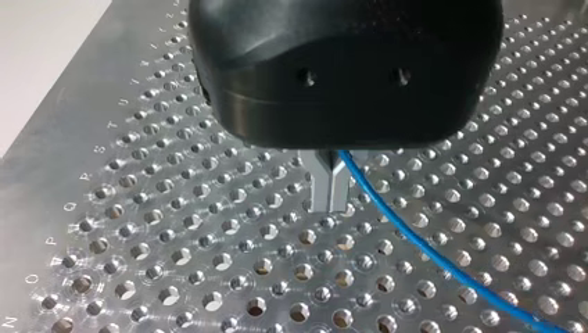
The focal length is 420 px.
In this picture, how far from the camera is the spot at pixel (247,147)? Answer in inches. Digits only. 9.9
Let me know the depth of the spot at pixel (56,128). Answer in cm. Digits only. 25.0
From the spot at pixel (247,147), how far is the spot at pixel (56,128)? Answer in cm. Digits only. 11.3
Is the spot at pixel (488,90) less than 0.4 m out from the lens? Yep
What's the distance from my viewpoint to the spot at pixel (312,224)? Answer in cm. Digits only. 22.4
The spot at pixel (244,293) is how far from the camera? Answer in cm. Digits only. 19.8
